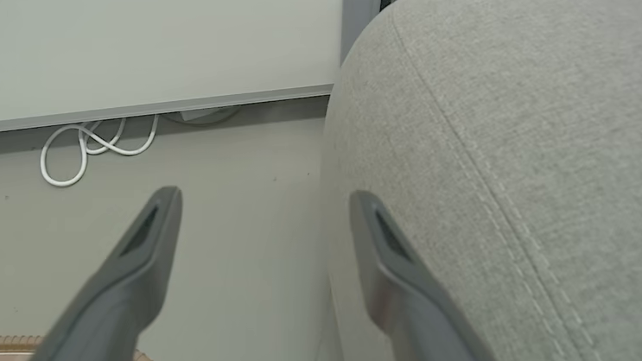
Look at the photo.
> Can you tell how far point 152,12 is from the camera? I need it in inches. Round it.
22
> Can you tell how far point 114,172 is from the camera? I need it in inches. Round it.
26
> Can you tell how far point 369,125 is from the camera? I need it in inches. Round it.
10
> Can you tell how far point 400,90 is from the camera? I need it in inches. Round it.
10
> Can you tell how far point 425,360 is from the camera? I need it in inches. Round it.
3
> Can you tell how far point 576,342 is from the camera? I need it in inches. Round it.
5
